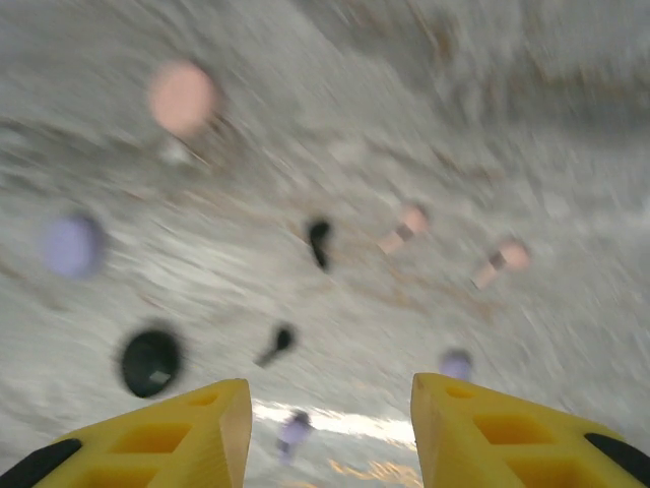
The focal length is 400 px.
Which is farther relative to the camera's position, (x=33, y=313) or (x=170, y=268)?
(x=33, y=313)

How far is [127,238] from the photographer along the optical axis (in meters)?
0.31

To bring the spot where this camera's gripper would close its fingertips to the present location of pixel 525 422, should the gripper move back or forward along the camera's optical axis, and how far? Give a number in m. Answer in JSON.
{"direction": "back", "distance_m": 0.024}

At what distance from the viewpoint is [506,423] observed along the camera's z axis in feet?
0.23

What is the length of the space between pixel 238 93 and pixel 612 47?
0.23 m

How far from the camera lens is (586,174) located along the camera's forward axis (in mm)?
216

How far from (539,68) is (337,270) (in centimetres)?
16.7

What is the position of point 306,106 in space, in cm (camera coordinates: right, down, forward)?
(-1.4, -9.2, 26.5)

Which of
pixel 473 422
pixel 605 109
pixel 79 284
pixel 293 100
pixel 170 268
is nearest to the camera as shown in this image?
pixel 473 422

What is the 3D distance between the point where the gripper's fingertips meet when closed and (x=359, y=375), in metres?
0.17

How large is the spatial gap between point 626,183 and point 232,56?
26.0 cm

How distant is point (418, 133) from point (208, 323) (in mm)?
193

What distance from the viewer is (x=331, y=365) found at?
257mm

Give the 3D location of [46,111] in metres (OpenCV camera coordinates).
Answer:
(-0.239, -0.113, 0.334)

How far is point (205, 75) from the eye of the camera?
0.892 feet

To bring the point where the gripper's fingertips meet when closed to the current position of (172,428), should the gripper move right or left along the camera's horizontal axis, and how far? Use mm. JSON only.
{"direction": "left", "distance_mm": 29}

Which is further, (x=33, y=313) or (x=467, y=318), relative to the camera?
(x=33, y=313)

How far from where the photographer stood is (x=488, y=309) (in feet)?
0.75

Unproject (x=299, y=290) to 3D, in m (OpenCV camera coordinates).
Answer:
(-0.019, 0.031, 0.265)

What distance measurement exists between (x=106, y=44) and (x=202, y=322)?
23.7 cm

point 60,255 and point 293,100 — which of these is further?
point 60,255

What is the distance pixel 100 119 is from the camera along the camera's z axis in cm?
31.7

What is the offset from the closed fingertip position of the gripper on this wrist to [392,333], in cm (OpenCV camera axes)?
(4.0, 2.0, 15.2)

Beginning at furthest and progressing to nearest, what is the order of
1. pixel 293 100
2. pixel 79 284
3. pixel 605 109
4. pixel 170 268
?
pixel 79 284 → pixel 170 268 → pixel 293 100 → pixel 605 109

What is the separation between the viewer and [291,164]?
0.878 feet

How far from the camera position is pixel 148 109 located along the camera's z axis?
0.995 ft

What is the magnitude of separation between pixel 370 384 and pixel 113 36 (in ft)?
1.08
